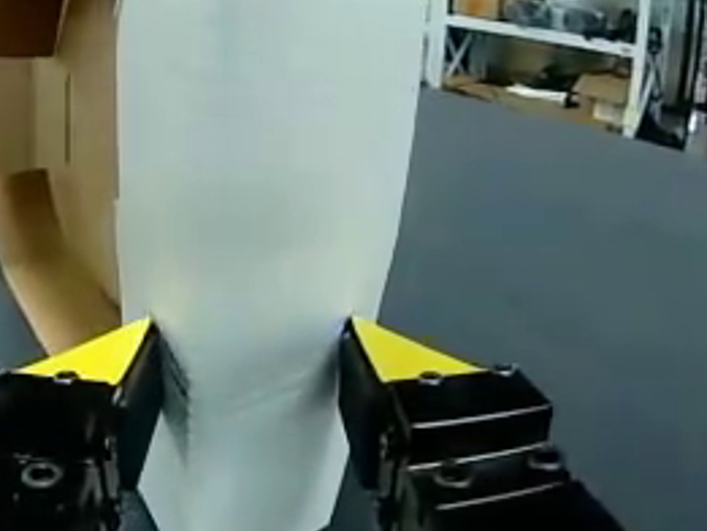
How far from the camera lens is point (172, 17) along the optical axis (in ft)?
0.25

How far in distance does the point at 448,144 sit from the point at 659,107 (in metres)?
2.40

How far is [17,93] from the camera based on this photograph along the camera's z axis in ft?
0.79

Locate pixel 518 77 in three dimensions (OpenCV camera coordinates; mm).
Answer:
(982, -1030, 3076)

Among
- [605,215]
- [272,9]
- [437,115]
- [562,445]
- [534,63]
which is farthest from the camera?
[534,63]

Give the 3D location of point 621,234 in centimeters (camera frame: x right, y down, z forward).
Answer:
(17.1, -1.1, 33.7)

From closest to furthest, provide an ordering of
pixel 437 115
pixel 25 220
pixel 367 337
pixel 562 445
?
1. pixel 367 337
2. pixel 562 445
3. pixel 25 220
4. pixel 437 115

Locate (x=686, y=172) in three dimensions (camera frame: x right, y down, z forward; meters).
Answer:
(0.311, -0.065, 0.460)

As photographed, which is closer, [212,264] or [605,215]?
[212,264]

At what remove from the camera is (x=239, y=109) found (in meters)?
0.08

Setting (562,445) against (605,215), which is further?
(605,215)

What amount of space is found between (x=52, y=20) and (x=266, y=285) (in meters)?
0.21

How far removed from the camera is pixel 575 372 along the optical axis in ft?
0.71

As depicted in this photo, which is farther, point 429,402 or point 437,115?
point 437,115

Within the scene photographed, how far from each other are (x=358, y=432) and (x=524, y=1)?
2.83 meters

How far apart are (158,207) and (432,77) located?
10.119 feet

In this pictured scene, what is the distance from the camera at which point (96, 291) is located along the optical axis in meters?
0.22

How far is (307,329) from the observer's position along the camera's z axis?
10.8 cm

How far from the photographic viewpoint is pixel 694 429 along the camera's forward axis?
0.599 ft

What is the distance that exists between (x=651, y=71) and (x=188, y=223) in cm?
278.4

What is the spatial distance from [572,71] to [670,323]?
9.719 feet

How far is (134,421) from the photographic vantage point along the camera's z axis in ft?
0.30

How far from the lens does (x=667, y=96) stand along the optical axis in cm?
231.6
